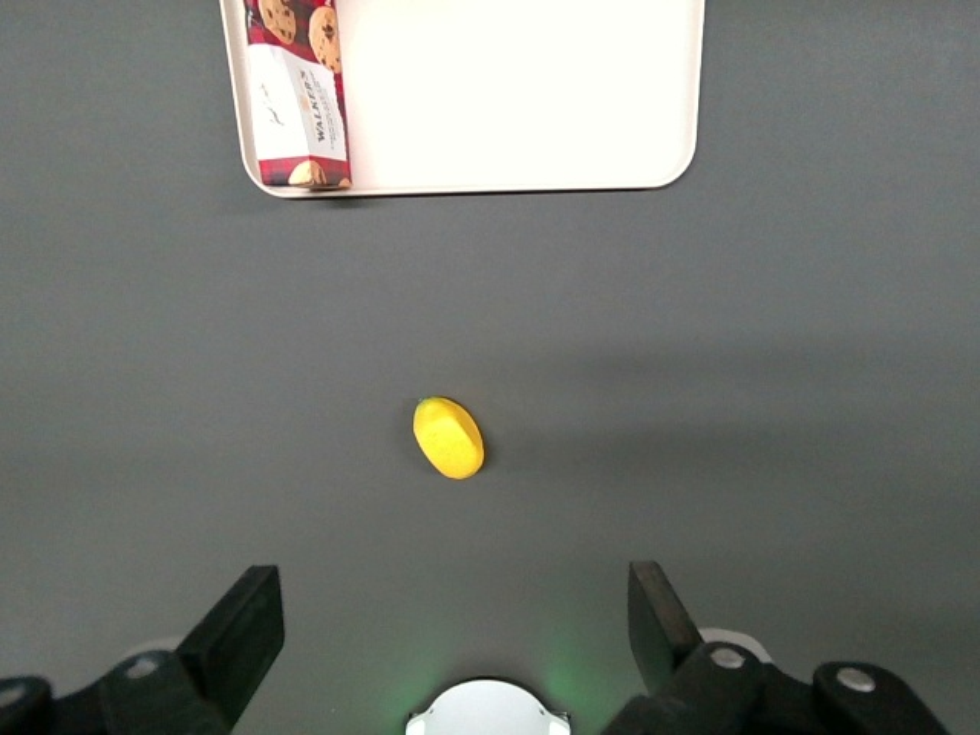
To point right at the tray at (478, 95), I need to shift 0.0 inches to the right and 8.9 inches up.
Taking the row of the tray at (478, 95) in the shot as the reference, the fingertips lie below it.
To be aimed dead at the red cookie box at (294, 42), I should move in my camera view up.
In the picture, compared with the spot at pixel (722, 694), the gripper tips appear higher.
